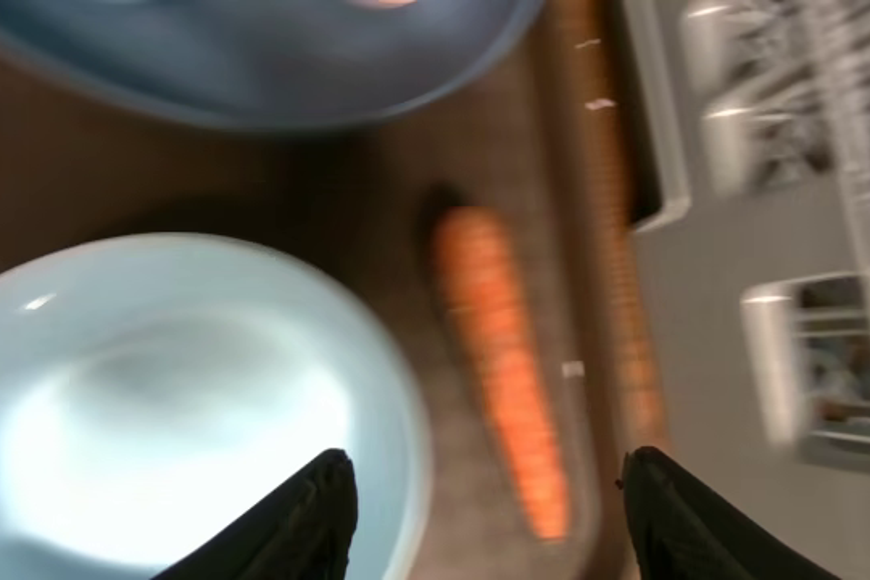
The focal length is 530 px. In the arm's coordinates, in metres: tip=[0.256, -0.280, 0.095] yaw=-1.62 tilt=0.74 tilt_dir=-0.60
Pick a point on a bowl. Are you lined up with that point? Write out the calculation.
Bowl: at (179, 361)
Going straight down, the gripper lands at: (366, 427)
Error right in the image ≈ -0.058 m
Error up in the image ≈ 0.021 m
Image right, in the arm's axes = (cos(yaw), sin(yaw)) = (cos(-1.62), sin(-1.62)) = (-0.049, -0.999)
Image up, in the arm's axes = (-sin(yaw), cos(yaw)) = (0.999, -0.049)
Move = error right * image right + error up * image up = -0.058 * (-0.049, -0.999) + 0.021 * (0.999, -0.049) = (0.024, 0.057) m
Goal = tip + move = (0.256, -0.280) + (0.024, 0.057) = (0.280, -0.223) m
Length of the move = sqrt(0.024^2 + 0.057^2) = 0.062 m
Lined up (within 0.02 m)? 0.062 >= 0.02, so no
